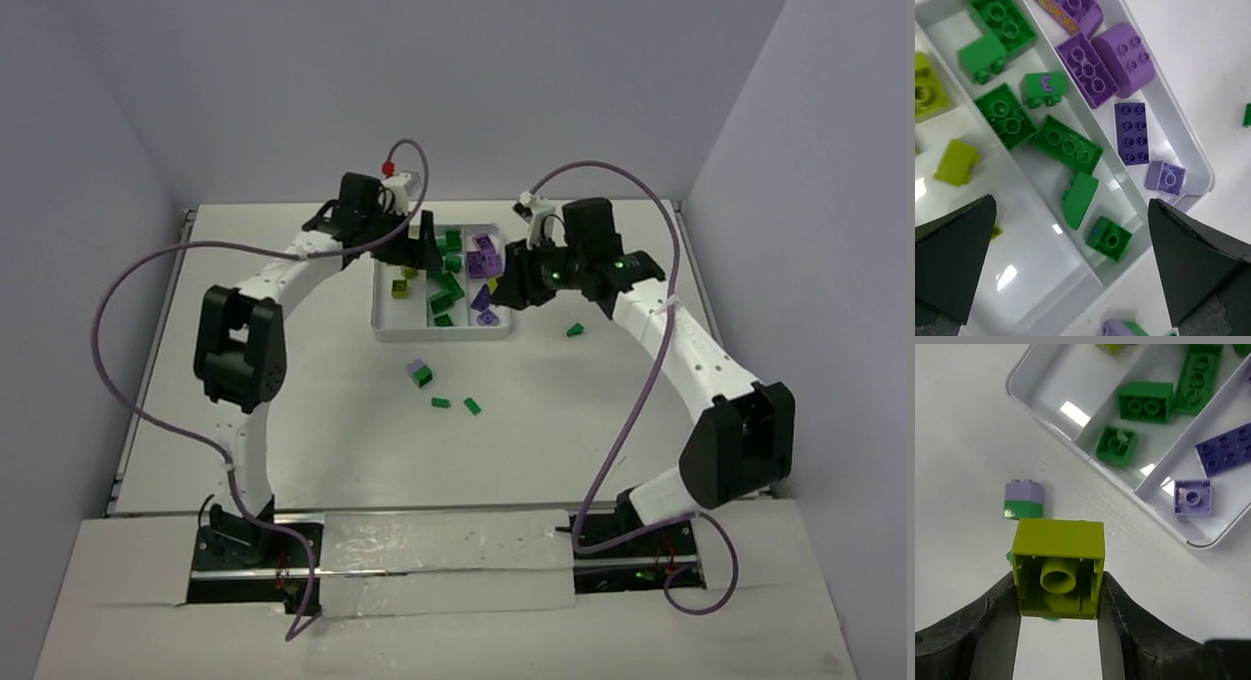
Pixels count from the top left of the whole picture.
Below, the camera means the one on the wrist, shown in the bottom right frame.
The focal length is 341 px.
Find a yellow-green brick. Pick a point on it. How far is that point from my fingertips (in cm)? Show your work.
Where the fingertips would meet: at (1058, 578), depth ≈ 14.9 cm
Yellow-green brick: at (1057, 543), depth ≈ 11.9 cm
Ahead = object depth - fingertip depth = 11.9 - 14.9 = -3.0 cm
Right of the fingertips ≈ 0.1 cm
Down from the fingertips ≈ -1.6 cm
Distance = √(ahead² + right² + down²) = √((-3.0)² + 0.1² + (-1.6)²) = 3.4 cm
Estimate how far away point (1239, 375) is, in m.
0.29
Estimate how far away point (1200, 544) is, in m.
0.28
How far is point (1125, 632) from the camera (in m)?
0.08
